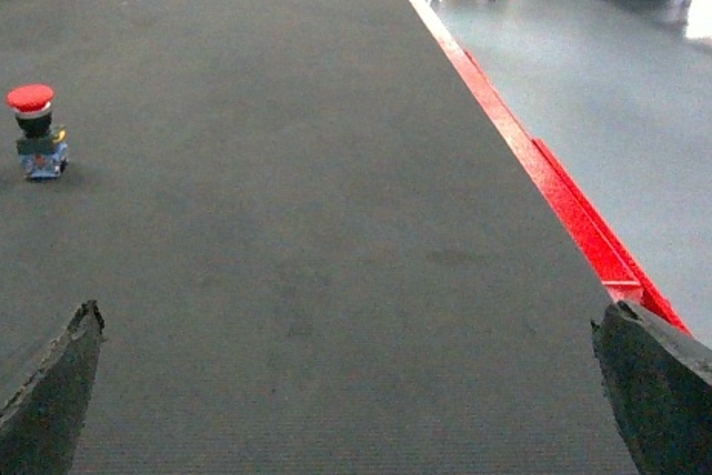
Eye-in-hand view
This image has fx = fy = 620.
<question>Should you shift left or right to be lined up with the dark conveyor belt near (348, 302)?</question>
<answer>Right</answer>
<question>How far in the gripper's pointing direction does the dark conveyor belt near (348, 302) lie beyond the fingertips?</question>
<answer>24.8 centimeters</answer>
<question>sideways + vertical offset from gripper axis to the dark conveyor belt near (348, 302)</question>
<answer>Right by 2.8 centimeters, down by 21.4 centimeters</answer>
